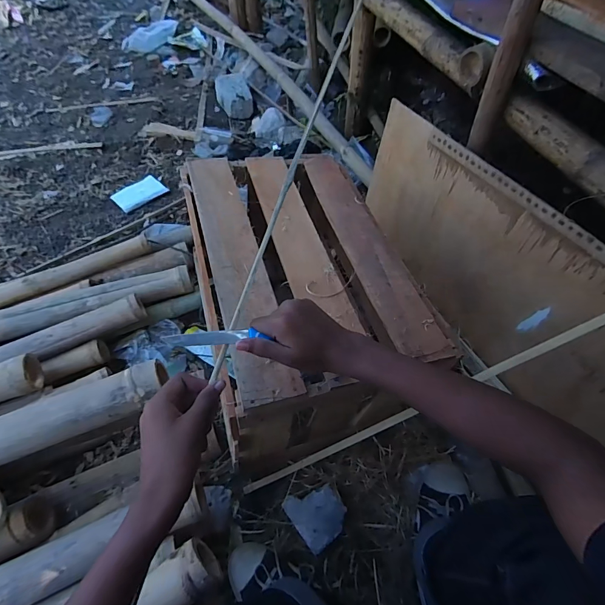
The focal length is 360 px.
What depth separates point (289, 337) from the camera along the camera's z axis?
1.270ft

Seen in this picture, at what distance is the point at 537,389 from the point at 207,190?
0.771 meters

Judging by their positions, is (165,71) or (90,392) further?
(165,71)

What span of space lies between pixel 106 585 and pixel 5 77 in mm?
2531

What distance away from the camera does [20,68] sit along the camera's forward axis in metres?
1.964

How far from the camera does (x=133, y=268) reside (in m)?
1.074

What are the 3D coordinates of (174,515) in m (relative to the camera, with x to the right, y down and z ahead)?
(-0.114, 0.191, 0.317)

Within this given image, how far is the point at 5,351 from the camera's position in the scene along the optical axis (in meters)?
0.860

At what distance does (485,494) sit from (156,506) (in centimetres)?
63.3

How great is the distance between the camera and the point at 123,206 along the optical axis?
1338 mm

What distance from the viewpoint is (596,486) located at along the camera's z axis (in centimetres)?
29.8

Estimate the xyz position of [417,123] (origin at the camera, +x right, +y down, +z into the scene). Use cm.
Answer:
(27.3, -42.0, 85.5)

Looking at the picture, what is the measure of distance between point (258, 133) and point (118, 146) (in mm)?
578

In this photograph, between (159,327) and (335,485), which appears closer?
(335,485)

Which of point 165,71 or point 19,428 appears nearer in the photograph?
point 19,428

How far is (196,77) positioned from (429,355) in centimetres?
189.9

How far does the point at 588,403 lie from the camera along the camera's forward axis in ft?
2.048

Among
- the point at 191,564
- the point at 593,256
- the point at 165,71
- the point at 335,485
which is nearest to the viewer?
the point at 191,564

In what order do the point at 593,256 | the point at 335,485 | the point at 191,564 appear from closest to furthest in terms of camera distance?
the point at 191,564, the point at 593,256, the point at 335,485

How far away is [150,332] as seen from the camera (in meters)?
0.985

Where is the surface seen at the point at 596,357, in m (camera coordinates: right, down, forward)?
(0.512, 0.096, 0.598)

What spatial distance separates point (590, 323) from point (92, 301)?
3.361 ft

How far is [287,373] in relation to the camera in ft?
1.586
